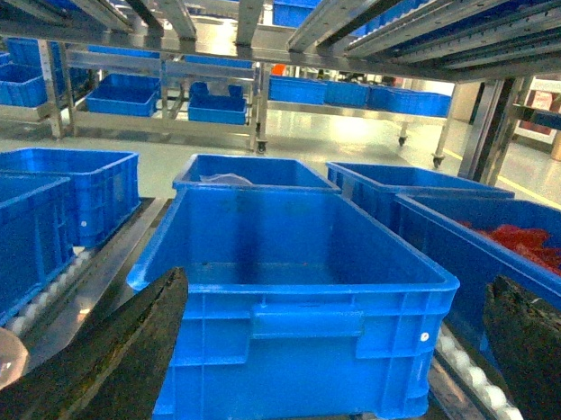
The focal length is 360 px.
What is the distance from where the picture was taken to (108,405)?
6.6 centimetres

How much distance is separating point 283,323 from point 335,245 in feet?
1.44

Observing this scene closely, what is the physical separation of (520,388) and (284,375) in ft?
0.98

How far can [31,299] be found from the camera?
0.59 meters

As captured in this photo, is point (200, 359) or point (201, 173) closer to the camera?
point (200, 359)

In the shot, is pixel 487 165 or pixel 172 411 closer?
pixel 172 411

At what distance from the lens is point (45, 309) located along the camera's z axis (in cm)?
57.2

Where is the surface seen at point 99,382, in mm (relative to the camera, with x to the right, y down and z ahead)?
(-32, 31, 64)

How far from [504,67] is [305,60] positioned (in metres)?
0.53

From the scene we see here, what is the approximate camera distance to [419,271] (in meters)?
0.42

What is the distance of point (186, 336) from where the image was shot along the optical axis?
0.32m

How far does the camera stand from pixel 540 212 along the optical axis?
799 mm

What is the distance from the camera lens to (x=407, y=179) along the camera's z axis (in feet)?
3.87

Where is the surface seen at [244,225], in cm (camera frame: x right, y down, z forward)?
(-7.3, 3.1, 73.8)

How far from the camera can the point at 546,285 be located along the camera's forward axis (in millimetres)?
401

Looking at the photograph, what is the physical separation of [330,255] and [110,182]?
21.76 inches

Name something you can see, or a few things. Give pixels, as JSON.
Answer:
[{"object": "blue crate", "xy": [300, 289]}]

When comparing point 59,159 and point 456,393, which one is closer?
point 456,393
